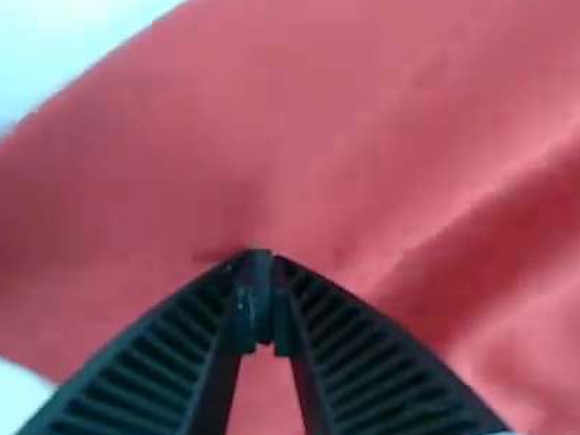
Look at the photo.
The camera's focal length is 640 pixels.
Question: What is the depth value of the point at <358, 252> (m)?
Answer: About 0.139 m

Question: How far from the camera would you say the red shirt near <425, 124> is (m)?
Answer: About 0.123 m

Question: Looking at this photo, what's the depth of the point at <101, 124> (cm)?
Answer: About 11.9 cm

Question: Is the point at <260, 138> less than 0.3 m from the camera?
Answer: Yes

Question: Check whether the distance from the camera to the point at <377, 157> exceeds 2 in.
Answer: Yes

